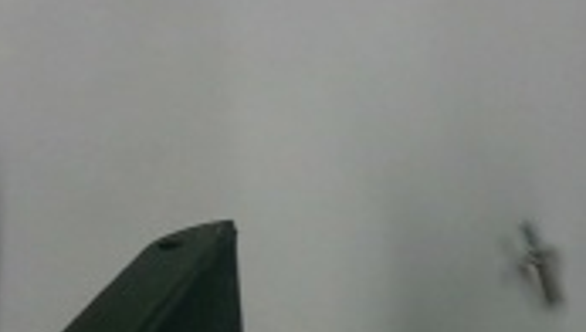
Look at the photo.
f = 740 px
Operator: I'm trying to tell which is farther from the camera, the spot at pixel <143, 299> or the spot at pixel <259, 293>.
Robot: The spot at pixel <259, 293>.
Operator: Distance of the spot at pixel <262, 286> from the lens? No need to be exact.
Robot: 160 mm.
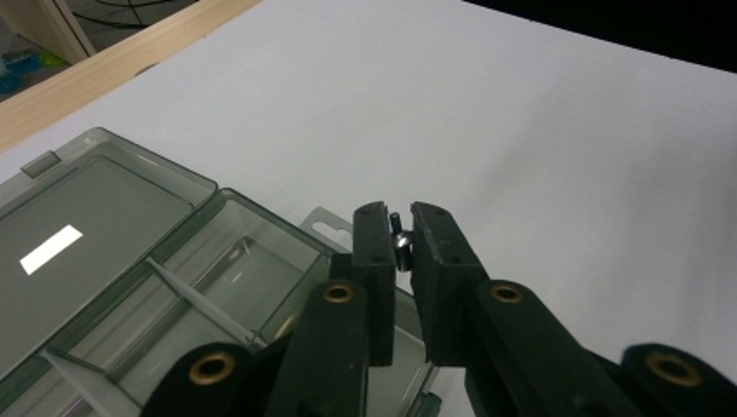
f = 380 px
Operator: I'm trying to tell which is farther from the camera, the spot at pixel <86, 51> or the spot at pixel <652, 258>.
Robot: The spot at pixel <86, 51>.
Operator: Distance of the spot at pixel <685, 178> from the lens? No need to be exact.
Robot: 254 mm.
